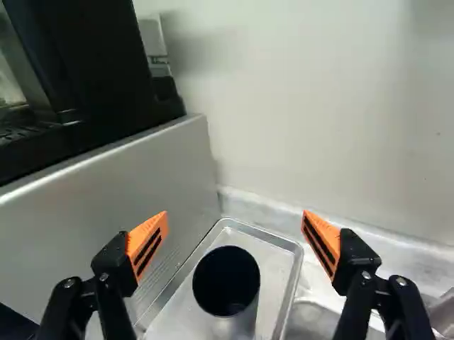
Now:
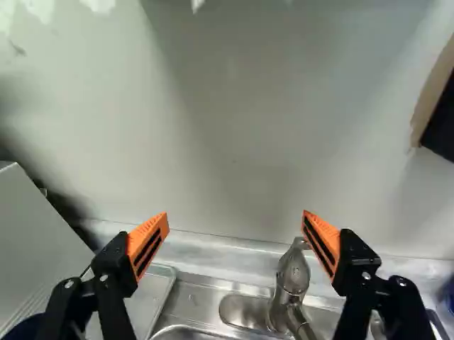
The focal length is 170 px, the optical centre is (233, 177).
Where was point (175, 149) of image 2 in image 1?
[365, 116]
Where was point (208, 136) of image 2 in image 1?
[420, 102]
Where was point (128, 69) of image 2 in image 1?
[359, 26]
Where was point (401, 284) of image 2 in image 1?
on the gripper
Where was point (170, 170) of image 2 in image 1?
[343, 139]
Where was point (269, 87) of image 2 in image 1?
out of view
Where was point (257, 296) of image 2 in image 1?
hidden
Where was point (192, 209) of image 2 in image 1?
[343, 186]
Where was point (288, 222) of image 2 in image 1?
out of view
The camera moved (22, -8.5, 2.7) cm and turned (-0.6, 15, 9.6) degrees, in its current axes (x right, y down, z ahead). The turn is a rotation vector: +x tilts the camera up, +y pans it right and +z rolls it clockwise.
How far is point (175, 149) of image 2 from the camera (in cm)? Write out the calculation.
In image 1: (365, 116)
Lens distortion: small
Corrected for the turn = (365, 116) rotated by (0.6, -15, -9.6) degrees = (295, 108)
Disparity in x = 295 - 175 = 120 px
Pixels from centre = 295 - 233 = 62 px
Depth = (focal length × move right - pixels from centre × move ahead) / disparity = (170 × 22 - 62 × 2.7) / 120 = (3740 - 167.4) / 120 = 3572.6 / 120 = 29.8 cm
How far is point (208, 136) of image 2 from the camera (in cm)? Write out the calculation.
In image 1: (420, 102)
Lens distortion: too large to triangulate
Depth ≈ 26.9 cm
